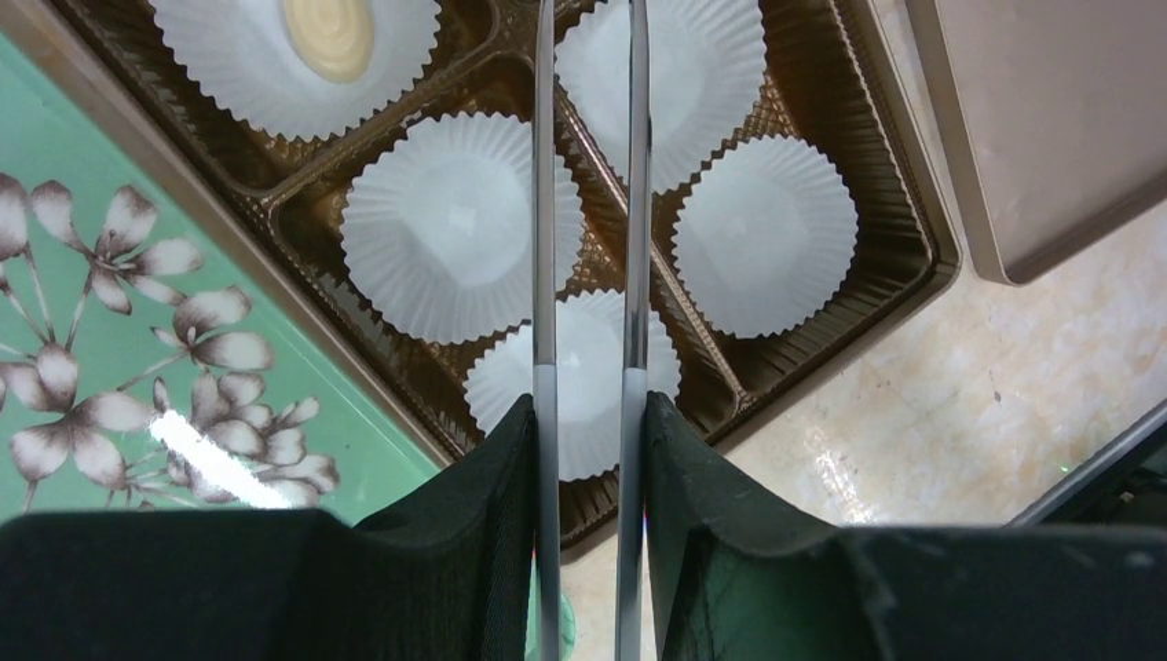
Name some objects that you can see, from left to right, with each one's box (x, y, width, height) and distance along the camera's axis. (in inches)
- green floral tray: [0, 37, 438, 486]; 8.4 in
- brown plastic tray: [51, 0, 908, 545]; 8.5 in
- white paper cup liner: [150, 0, 290, 139]; 7.3 in
- white paper cup liner: [341, 114, 243, 229]; 8.9 in
- white paper cup liner: [465, 291, 215, 191]; 9.1 in
- white paper cup liner: [556, 0, 211, 193]; 8.9 in
- white paper cup liner: [674, 138, 183, 199]; 10.3 in
- brown box lid: [907, 0, 260, 285]; 11.3 in

